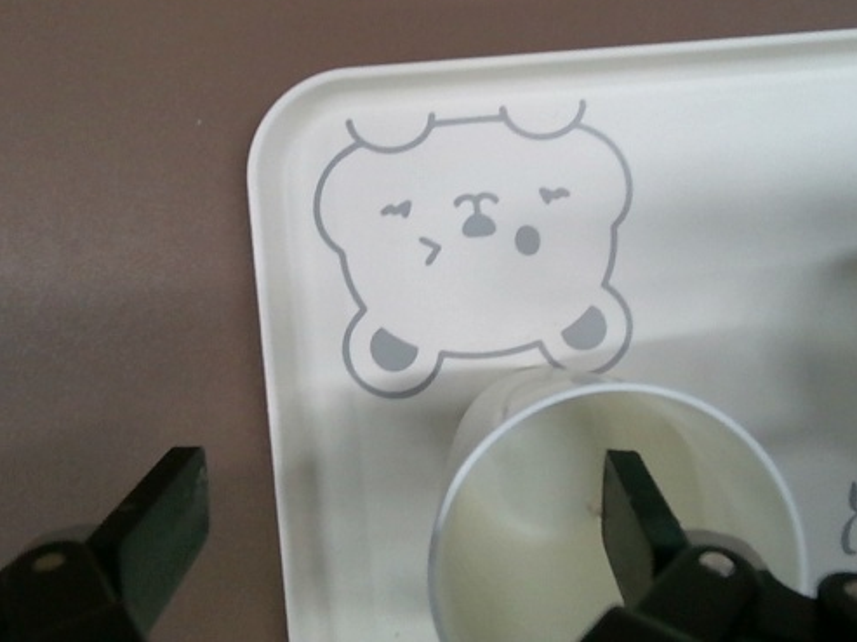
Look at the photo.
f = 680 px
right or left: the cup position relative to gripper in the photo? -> right
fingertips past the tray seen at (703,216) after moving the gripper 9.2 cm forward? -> Yep.
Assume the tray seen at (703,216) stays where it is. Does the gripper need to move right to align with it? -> Yep.
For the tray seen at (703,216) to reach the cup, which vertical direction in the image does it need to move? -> down
